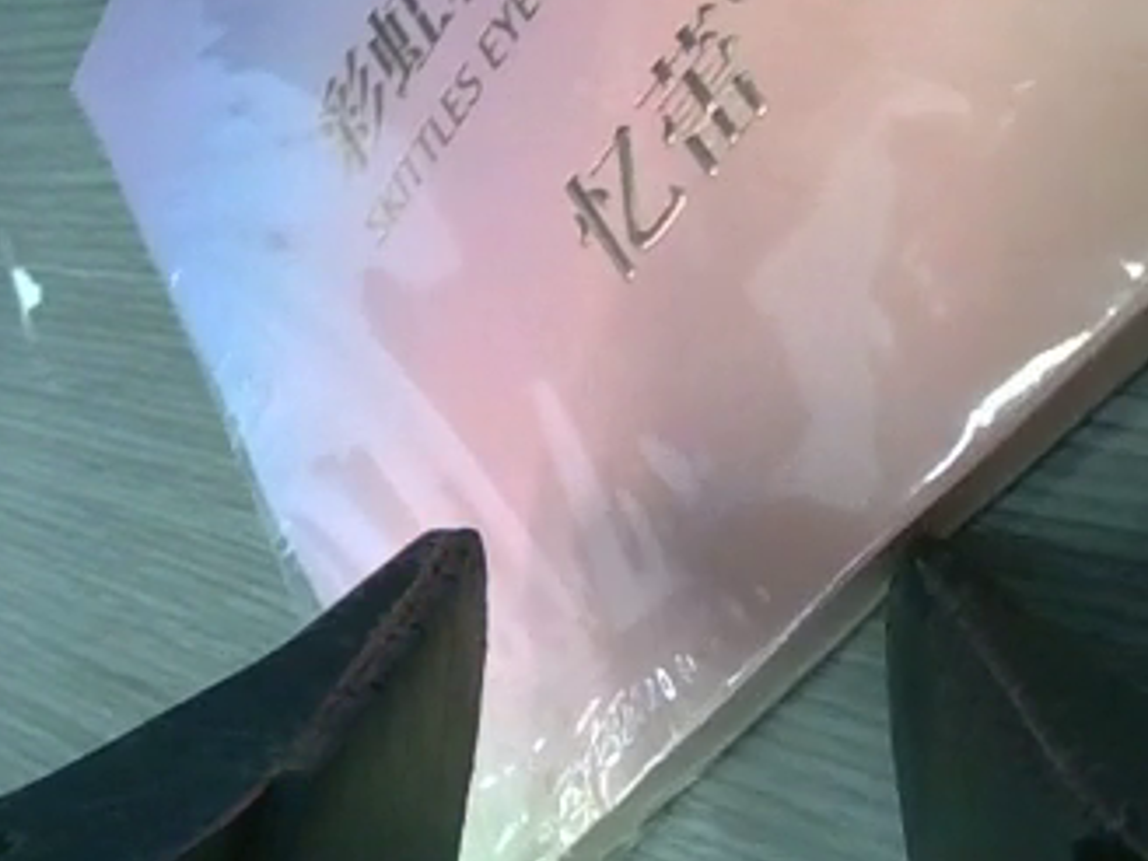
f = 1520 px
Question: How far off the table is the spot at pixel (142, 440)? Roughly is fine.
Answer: 0 inches

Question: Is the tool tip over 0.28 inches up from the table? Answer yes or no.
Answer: Yes

